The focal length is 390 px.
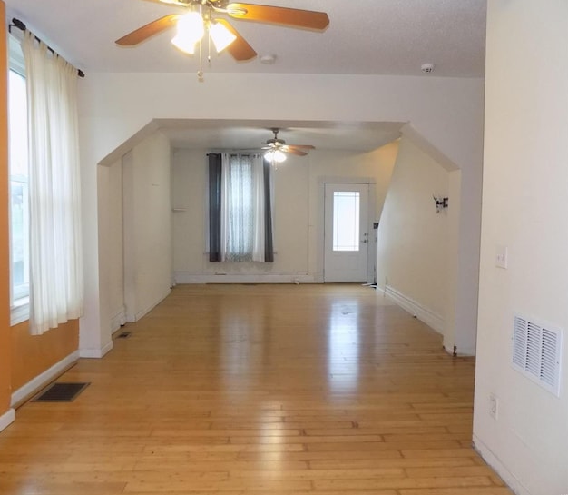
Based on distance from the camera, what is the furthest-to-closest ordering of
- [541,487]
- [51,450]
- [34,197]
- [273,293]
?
1. [273,293]
2. [34,197]
3. [51,450]
4. [541,487]

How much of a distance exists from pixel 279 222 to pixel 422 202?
349 cm

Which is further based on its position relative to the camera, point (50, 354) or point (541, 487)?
point (50, 354)

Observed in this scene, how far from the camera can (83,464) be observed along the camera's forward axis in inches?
83.7

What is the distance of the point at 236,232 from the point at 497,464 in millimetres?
6360

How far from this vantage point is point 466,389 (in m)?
3.15

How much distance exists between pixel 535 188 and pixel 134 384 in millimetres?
3097

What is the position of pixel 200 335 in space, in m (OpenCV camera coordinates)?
(-0.97, 1.03, 4.52)

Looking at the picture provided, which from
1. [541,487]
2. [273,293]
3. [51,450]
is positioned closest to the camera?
[541,487]

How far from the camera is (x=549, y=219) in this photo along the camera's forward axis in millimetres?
1688

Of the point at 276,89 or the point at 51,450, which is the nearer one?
the point at 51,450

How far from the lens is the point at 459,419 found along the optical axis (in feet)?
8.72

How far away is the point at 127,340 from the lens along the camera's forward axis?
4317 millimetres

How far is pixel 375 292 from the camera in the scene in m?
7.18

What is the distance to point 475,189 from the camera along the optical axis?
3799mm

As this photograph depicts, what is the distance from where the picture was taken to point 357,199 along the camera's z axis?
8202 mm

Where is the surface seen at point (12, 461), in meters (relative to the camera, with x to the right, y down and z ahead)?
(-1.51, 1.19, 2.14)

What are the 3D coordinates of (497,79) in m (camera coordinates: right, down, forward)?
(1.15, -0.91, 2.08)

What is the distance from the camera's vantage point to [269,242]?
791 centimetres

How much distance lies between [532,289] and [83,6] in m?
3.13

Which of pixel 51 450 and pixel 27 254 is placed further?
pixel 27 254

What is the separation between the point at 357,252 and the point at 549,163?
6622 mm

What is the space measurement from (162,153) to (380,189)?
4509mm
